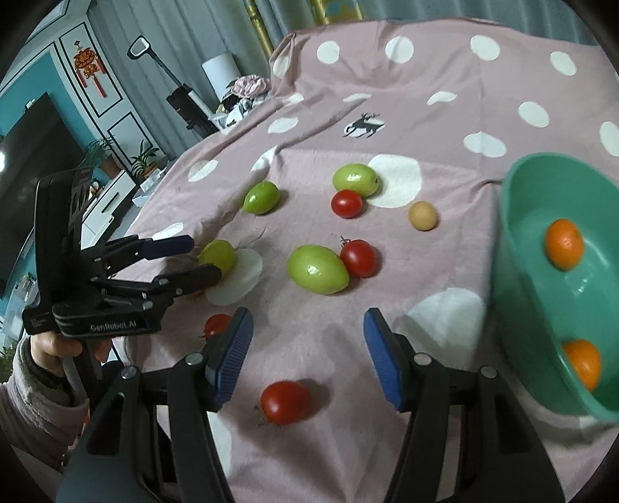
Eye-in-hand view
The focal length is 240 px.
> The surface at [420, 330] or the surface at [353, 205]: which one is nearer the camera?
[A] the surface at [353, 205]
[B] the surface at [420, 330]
[B]
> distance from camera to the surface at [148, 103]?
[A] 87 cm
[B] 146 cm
[B]
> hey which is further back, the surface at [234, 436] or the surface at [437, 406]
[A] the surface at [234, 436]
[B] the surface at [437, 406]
[A]
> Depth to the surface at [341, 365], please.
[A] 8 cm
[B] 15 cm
[B]
